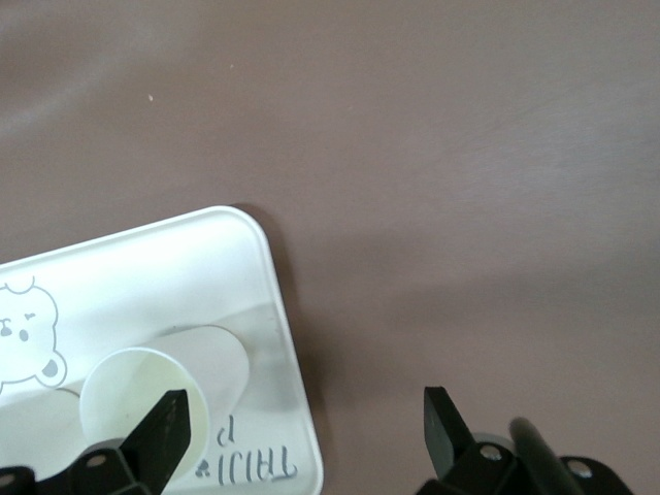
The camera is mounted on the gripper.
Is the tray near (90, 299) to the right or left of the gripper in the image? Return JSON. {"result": "left"}
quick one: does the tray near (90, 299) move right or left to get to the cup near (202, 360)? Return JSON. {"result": "right"}
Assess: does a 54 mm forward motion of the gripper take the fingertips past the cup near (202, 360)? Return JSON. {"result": false}
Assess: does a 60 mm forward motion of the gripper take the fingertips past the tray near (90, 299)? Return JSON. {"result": false}
